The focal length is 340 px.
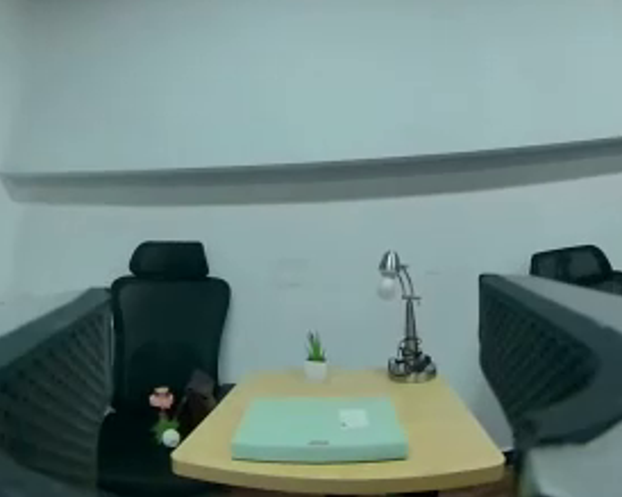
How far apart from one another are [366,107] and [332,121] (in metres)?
0.162

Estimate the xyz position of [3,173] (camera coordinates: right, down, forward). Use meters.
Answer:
(-1.736, -0.283, 1.524)

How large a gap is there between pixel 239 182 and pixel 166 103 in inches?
20.60

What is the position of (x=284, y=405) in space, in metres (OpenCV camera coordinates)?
(-0.059, 0.383, 0.861)

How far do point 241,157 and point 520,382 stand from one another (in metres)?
1.415

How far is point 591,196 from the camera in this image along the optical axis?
145.8cm

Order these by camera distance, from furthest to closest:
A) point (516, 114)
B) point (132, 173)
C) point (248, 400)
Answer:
point (132, 173) → point (516, 114) → point (248, 400)

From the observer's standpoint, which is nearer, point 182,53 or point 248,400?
point 248,400

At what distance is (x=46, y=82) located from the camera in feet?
4.899

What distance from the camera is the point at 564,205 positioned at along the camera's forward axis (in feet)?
4.823

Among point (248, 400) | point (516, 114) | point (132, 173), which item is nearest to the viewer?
point (248, 400)

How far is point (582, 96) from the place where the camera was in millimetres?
1299

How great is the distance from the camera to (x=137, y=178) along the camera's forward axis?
1.600 metres

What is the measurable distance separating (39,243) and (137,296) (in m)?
0.783

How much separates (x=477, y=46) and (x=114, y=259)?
2060 mm

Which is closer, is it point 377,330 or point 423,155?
point 423,155

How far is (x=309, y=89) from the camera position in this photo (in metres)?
1.389

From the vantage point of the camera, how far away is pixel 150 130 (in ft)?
4.740

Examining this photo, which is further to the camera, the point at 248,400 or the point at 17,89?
the point at 17,89

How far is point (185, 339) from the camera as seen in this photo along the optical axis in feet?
4.729

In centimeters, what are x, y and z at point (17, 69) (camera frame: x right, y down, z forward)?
(-183.5, -94.7, 149.1)

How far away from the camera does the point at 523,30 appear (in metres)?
1.312

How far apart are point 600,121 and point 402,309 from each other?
1.280 meters
